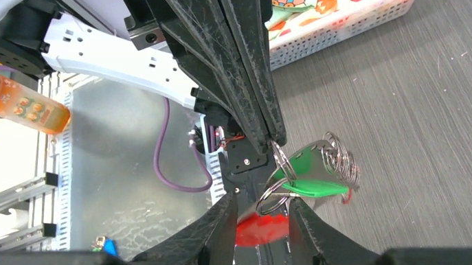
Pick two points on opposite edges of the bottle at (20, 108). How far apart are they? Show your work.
Physical span ≈ 7.3 cm
Endpoints: (15, 121), (28, 89)
Span in the image = √((28 - 15)² + (121 - 89)²) = 35 px
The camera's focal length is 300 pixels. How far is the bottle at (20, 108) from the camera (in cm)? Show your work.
Distance from the camera = focal length · physical span / span in the image = 300 · 7.3 / 35 = 62.6 cm
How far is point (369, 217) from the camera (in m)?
0.44
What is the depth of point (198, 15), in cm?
10.7
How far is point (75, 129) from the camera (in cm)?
69.6
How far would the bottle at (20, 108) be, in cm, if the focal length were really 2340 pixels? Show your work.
Distance from the camera = focal length · physical span / span in the image = 2340 · 7.3 / 35 = 488.1 cm
